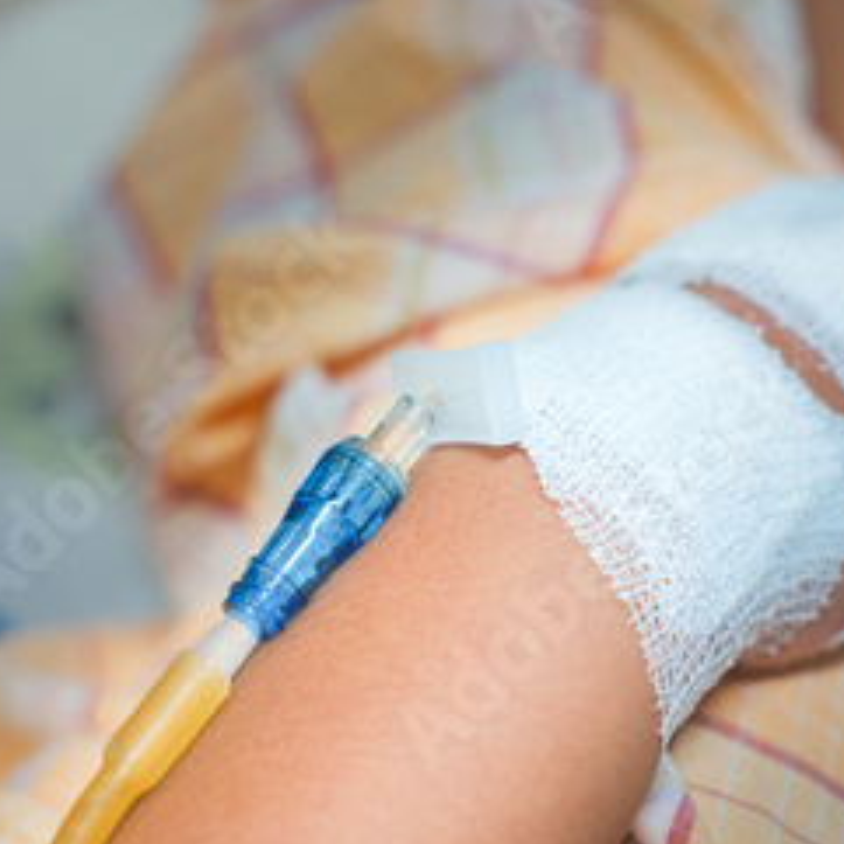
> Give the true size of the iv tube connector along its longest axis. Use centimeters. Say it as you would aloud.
three centimetres
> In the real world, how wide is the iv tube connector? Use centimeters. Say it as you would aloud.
one centimetre
